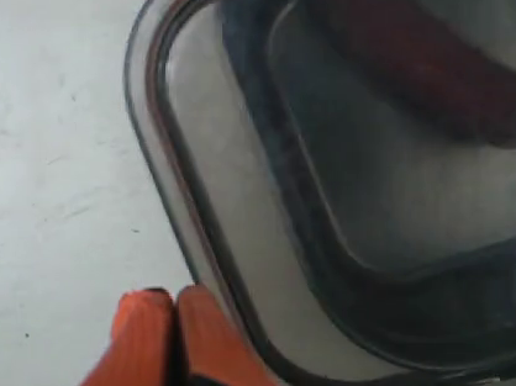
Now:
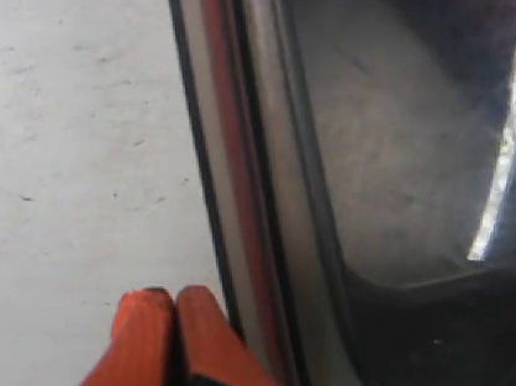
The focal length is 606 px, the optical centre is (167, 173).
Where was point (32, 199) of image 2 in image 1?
[138, 231]
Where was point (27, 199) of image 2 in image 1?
[135, 231]
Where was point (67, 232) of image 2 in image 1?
[161, 250]
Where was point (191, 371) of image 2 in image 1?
on the gripper
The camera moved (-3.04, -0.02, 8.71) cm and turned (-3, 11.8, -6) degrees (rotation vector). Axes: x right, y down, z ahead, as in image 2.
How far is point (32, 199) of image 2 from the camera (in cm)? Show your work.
In image 1: (138, 231)
Lens distortion: small
Corrected for the turn = (138, 231) rotated by (3, -11.8, 6) degrees = (6, 190)
Parallax in x = 6 − 32 = -26 px
Pixels from centre = 6 − 167 = -161 px
Depth = (focal length × move right − pixels from centre × move ahead) / parallax = (606 × (-3.04) − (-161) × 8.71) / (-26) = (-1842.24 − (-1402.31)) / (-26) = -439.93 / (-26) = 16.9 cm
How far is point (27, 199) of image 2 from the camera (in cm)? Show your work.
In image 1: (135, 231)
Lens distortion: small
Corrected for the turn = (135, 231) rotated by (3, -11.8, 6) degrees = (3, 190)
Parallax in x = 3 − 27 = -24 px
Pixels from centre = 3 − 167 = -164 px
Depth = (focal length × move right − pixels from centre × move ahead) / parallax = (606 × (-3.04) − (-164) × 8.71) / (-24) = (-1842.24 − (-1428.44)) / (-24) = -413.8 / (-24) = 17.2 cm
